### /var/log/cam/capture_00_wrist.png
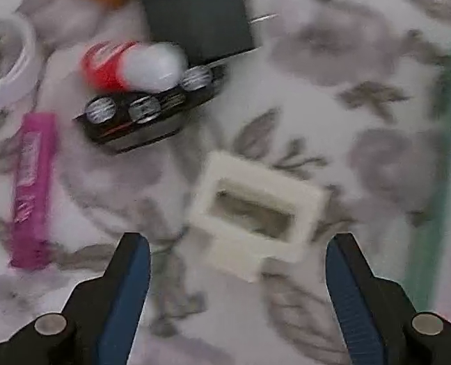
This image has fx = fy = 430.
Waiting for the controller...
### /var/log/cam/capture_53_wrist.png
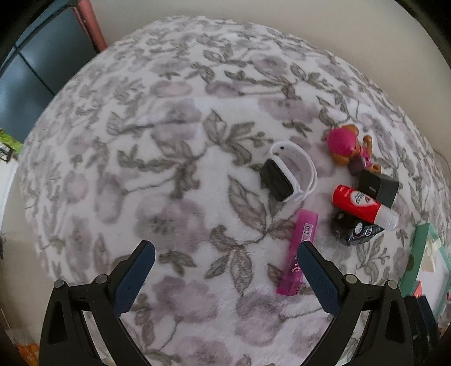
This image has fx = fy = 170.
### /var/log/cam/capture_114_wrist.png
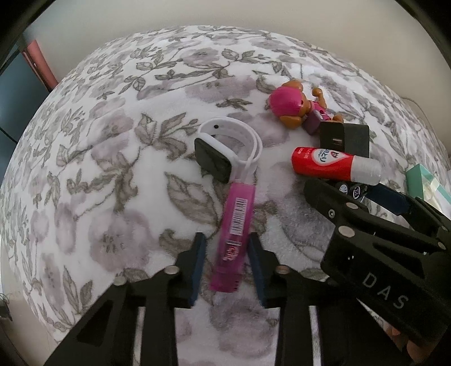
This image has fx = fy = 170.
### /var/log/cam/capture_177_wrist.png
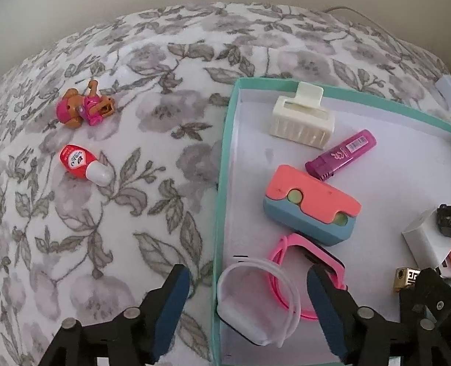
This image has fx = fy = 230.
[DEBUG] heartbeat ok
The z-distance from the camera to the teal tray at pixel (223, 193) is 15.4 cm.
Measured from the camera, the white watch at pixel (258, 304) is 14.3 cm away.
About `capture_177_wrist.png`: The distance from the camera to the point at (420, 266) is 13.1 cm.
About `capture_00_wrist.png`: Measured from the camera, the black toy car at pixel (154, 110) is 18.1 cm away.
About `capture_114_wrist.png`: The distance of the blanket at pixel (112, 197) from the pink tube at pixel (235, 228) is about 11.3 cm.
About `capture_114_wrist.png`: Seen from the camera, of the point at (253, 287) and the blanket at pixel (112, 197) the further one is the blanket at pixel (112, 197).
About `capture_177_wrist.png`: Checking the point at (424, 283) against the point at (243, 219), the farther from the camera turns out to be the point at (243, 219).
